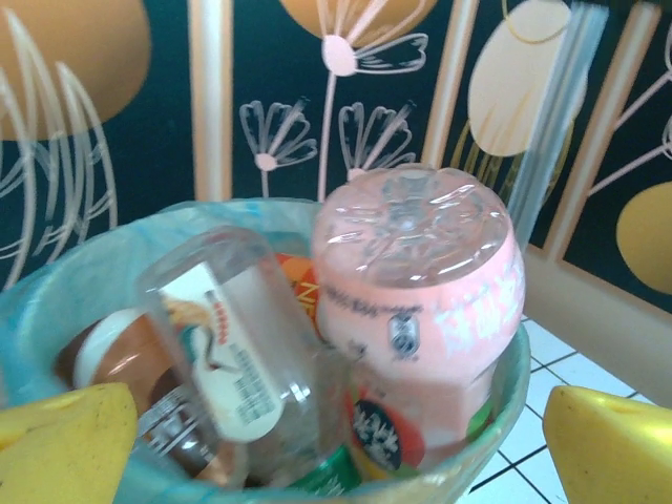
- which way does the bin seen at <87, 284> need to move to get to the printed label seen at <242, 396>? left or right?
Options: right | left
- right
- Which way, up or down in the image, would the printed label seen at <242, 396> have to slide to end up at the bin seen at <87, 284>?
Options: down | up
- up
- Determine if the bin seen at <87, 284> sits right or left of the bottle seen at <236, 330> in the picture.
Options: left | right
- left
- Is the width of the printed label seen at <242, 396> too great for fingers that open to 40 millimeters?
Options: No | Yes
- No
